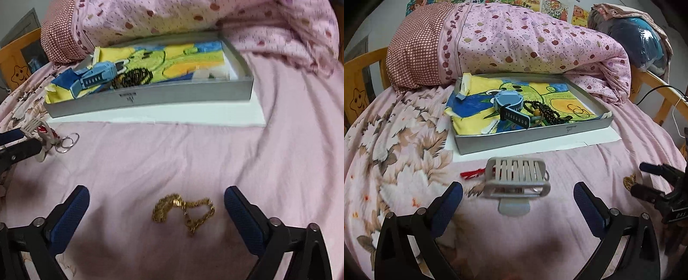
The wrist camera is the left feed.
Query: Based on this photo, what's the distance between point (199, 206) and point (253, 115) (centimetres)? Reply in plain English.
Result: The distance separating point (199, 206) and point (253, 115) is roughly 12.7 cm.
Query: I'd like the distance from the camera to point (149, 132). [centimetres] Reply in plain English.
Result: The z-distance from the camera to point (149, 132) is 18.5 cm.
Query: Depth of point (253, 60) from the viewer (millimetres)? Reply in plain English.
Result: Along the camera's viewing axis, point (253, 60) is 274 mm out.
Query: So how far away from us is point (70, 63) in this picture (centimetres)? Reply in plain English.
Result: Looking through the camera, point (70, 63) is about 46.8 cm away.
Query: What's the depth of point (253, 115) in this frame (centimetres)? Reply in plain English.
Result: The camera sees point (253, 115) at a depth of 17.9 cm.
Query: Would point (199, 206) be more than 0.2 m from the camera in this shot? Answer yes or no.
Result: no
